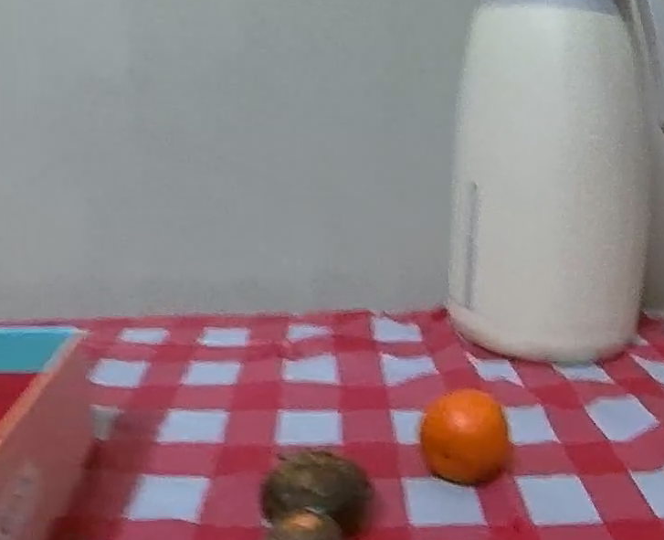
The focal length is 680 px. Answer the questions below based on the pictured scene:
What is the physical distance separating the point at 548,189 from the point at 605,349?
10.6cm

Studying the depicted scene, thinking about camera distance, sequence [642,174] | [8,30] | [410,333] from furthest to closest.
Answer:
[8,30] → [410,333] → [642,174]

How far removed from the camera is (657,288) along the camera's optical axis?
1.720 ft

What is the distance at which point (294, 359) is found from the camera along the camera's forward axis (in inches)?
15.74

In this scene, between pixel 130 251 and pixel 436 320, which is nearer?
pixel 436 320

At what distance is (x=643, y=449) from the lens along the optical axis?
0.30 metres

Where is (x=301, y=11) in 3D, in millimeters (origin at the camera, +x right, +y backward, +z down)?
(-19, -477, -191)

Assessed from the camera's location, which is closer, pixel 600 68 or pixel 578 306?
pixel 600 68

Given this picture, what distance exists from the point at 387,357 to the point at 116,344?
176 millimetres

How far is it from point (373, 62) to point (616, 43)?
18.8 centimetres

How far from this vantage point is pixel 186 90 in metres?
0.49

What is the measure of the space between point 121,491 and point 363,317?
0.772ft

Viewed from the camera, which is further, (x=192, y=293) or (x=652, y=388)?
(x=192, y=293)

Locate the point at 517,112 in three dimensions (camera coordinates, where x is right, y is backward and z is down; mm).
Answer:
(105, -373, -91)

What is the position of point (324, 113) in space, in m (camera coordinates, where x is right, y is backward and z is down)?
(-0.004, -0.495, -0.115)

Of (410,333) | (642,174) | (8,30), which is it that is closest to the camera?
(642,174)

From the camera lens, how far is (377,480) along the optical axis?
0.918ft

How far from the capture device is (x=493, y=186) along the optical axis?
39.1 centimetres

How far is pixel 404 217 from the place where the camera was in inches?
20.28

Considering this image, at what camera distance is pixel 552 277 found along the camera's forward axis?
1.264 feet

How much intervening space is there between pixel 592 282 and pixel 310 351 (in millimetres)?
174

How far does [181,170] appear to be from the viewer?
503 millimetres

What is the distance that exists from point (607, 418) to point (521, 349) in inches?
3.12
